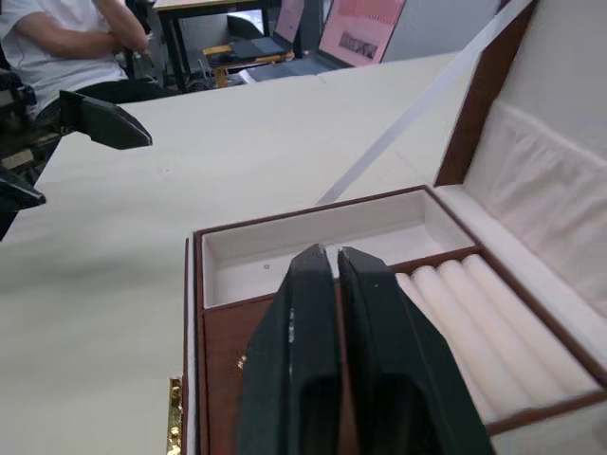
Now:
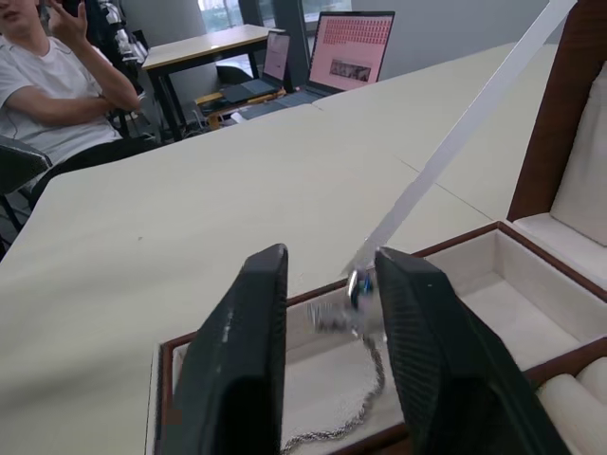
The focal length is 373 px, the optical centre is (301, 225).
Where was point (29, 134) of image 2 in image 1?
[36, 61]
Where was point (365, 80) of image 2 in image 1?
[371, 57]
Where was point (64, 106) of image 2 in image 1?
[75, 38]
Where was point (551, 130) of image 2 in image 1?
[467, 128]
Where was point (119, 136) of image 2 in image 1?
[125, 77]
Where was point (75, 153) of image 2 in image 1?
[80, 87]
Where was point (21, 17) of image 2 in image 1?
out of view
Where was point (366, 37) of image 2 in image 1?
[377, 15]
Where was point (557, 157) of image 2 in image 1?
[469, 148]
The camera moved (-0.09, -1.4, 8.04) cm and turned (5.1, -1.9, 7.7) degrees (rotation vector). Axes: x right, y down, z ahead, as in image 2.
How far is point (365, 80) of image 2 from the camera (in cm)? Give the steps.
In image 1: (371, 57)
Lens distortion: small
Corrected for the turn = (371, 57) rotated by (-5.1, 1.9, -7.7) degrees = (361, 86)
Parallax in y = 86 − 80 = 6 px, too small to triangulate
Depth by eye ≈ 93.9 cm
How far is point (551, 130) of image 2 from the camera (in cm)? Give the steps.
In image 1: (467, 128)
Lens distortion: small
Corrected for the turn = (467, 128) rotated by (-5.1, 1.9, -7.7) degrees = (466, 140)
Parallax in x = 466 − 551 = -85 px
Pixels from centre = 466 − 301 = 165 px
Depth = (focal length × move right − pixels from centre × move ahead) / parallax = (373 × (-0.09) − 165 × 8.04) / (-85) = (-33.57 − 1326.6) / (-85) = -1360.17 / (-85) = 16.0 cm
